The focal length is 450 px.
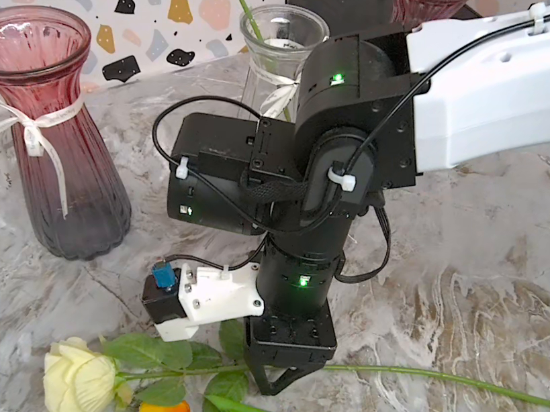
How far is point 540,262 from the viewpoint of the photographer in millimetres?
538

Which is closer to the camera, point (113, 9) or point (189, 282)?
point (189, 282)

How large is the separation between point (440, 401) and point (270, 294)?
21.5 centimetres

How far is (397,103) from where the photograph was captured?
22.0 cm

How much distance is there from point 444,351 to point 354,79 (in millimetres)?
319

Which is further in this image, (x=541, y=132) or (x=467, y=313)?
(x=467, y=313)

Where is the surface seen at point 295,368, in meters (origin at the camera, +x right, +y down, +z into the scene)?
(0.016, 0.121, 0.345)

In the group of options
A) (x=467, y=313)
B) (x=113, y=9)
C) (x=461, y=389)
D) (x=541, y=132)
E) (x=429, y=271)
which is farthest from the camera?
(x=113, y=9)

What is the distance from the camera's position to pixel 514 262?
535mm

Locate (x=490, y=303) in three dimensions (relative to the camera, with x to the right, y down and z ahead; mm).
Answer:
(238, 103, 493)

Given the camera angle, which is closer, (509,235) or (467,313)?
(467,313)

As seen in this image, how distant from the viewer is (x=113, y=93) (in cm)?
67.8

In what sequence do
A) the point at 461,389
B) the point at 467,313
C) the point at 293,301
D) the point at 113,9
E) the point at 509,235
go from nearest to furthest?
the point at 293,301 < the point at 461,389 < the point at 467,313 < the point at 509,235 < the point at 113,9

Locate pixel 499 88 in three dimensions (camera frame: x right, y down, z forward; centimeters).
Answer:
(10.2, -4.9, 21.1)

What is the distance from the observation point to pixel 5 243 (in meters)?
0.49

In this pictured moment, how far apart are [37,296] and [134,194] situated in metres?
0.16

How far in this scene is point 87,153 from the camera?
423 millimetres

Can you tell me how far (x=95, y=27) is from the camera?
0.66 m

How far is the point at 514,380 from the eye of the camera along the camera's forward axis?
437 millimetres

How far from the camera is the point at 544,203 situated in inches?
23.86

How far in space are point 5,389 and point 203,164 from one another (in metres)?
0.29

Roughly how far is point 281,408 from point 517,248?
34.9 centimetres

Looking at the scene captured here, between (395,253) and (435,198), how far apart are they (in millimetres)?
113
